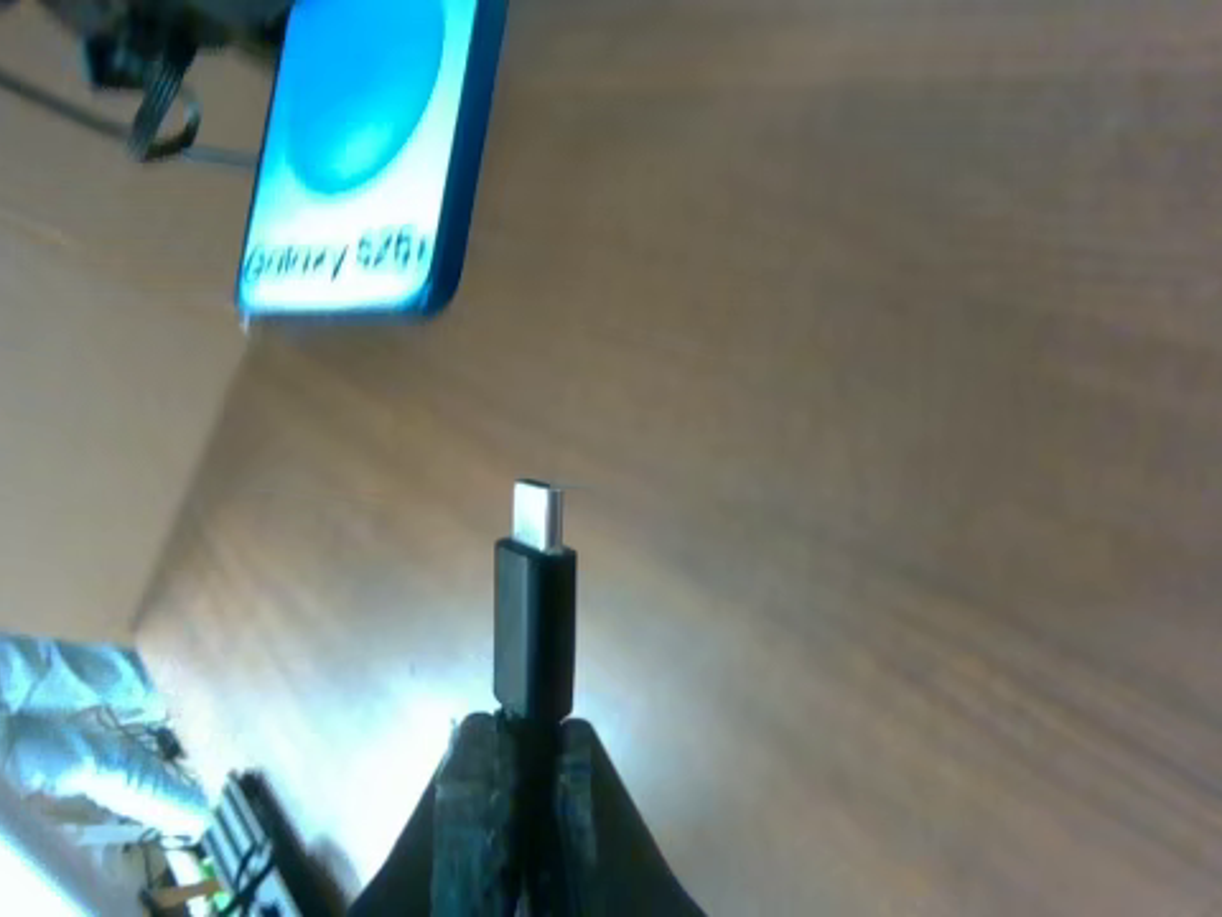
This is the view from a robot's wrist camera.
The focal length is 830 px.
(1) If a marble started at the phone and rolled straight toward the left edge of the photo, would it cross the photo's centre line?
Solution: no
(2) If the phone were slid sideways to the nearer side edge of the photo, which edge would it reach, right or left?
Solution: left
(3) Suppose the image is a map with north at the top. Is the plug north of the phone?
Solution: no
(4) In a re-render with exponential distance fog, which would show weaker contrast, the phone or the plug?
Solution: the phone
(5) If you rotated this photo by 180 degrees, would the phone be the higher of the two, compared with the plug?
Solution: no
